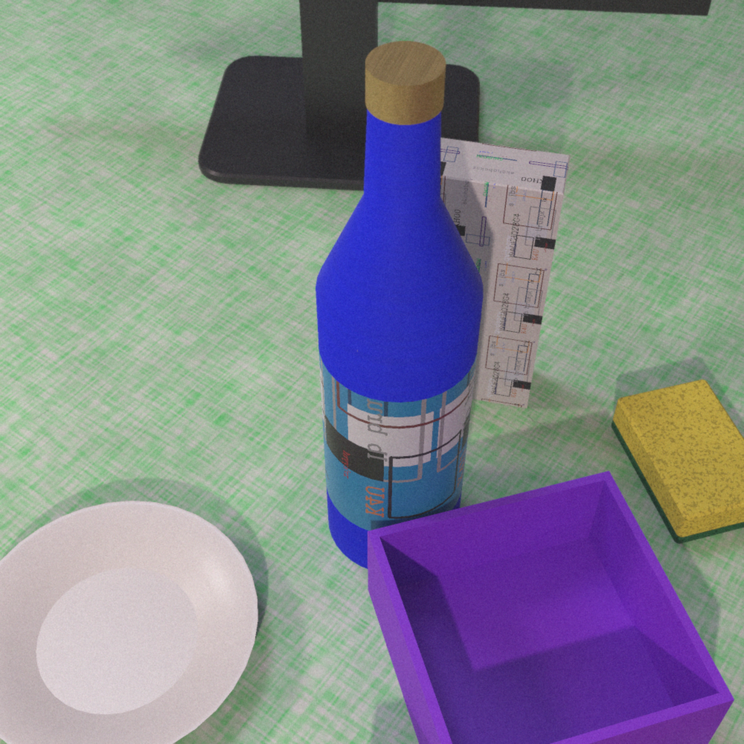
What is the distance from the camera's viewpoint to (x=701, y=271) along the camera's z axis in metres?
0.756

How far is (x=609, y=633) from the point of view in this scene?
1.851 ft

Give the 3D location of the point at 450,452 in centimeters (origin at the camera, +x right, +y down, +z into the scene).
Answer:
(3.9, 4.0, 52.6)

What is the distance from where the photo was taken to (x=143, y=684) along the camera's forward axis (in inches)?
21.42

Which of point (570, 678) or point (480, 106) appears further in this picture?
point (480, 106)

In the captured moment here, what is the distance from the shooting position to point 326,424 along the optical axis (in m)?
0.530

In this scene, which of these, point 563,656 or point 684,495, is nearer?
point 563,656

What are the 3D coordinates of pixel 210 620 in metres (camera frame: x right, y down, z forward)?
(-0.086, 0.133, 0.564)

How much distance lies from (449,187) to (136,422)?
0.253 meters

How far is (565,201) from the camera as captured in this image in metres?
0.807

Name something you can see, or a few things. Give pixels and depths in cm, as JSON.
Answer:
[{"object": "plate", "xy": [121, 626], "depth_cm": 56.6}, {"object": "bin", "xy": [541, 625], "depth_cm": 56.8}]

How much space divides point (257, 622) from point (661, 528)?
0.239m

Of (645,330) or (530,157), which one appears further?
(645,330)

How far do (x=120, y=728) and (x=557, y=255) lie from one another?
1.449 ft

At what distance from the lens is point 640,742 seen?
48.8 cm

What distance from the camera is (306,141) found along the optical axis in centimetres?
84.1

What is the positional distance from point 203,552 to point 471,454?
0.174 metres

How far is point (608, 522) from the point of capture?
0.570 meters
